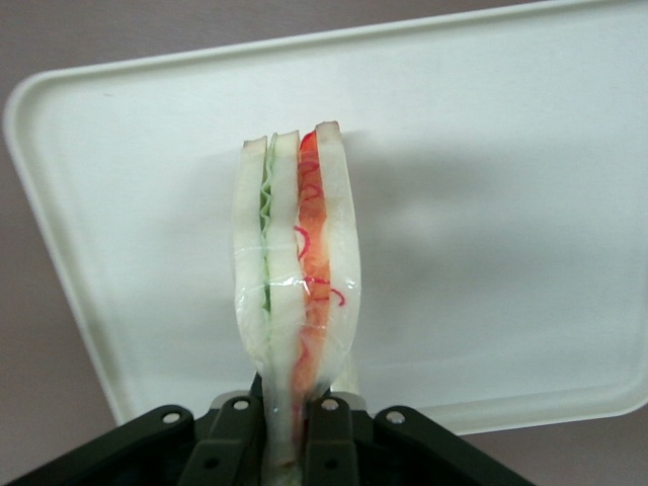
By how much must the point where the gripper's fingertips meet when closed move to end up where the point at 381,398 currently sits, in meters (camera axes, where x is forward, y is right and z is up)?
(0.116, 0.051, -0.055)

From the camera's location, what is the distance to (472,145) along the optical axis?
0.733 ft

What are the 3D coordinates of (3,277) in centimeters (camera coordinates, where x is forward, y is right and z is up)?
(24.4, -20.2, -1.9)

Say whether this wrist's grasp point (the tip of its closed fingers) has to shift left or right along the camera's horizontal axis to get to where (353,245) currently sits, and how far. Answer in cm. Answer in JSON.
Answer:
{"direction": "right", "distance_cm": 2.2}

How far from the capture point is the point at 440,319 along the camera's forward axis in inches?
10.22

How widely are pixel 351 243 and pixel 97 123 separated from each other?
16.6 centimetres

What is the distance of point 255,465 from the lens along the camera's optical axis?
105 mm

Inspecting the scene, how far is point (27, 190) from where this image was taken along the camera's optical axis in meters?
0.227

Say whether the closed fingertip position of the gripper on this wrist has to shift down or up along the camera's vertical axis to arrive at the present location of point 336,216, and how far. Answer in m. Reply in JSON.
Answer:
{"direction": "up", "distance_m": 0.065}

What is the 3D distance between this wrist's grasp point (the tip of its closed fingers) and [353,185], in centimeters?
11.4

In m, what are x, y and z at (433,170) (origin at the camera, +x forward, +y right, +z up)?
(0.228, 0.062, 0.045)

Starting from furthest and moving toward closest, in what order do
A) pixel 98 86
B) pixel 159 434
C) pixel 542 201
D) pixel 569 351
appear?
pixel 569 351 → pixel 542 201 → pixel 98 86 → pixel 159 434

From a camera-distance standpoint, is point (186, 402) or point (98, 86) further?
point (186, 402)

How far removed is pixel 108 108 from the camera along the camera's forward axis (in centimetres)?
21.3

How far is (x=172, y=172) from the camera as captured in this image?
0.225m

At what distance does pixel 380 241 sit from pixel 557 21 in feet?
0.487

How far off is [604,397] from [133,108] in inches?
14.38

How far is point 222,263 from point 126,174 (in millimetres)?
75

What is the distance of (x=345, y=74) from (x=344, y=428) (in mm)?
177

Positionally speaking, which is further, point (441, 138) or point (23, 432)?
point (23, 432)

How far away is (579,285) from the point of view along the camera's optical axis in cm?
25.4

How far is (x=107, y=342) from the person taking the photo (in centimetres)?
26.1

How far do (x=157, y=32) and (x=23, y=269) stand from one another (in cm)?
16.6

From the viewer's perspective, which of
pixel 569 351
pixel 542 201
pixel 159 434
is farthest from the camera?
pixel 569 351

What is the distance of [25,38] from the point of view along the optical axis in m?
0.202

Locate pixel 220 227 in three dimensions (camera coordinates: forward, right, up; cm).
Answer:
(23.7, -6.4, 1.3)
